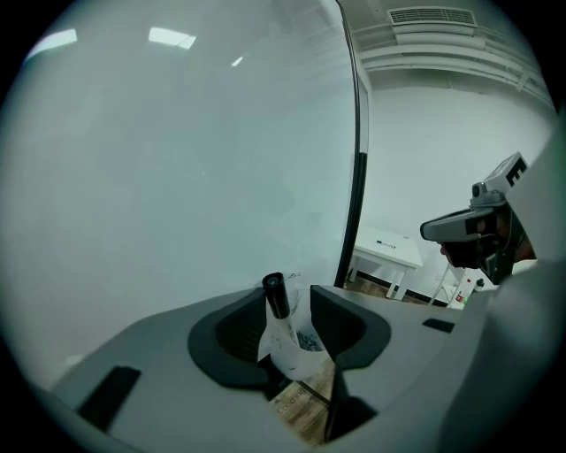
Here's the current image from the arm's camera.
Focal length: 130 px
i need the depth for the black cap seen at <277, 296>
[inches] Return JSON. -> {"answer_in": 3.7}
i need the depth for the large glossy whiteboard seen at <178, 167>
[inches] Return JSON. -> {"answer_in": 2.1}
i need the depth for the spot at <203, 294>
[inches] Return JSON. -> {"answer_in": 3.0}
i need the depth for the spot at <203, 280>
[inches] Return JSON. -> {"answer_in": 2.9}
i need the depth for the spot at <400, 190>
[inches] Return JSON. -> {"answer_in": 47.6}
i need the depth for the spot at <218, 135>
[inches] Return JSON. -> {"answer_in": 2.4}
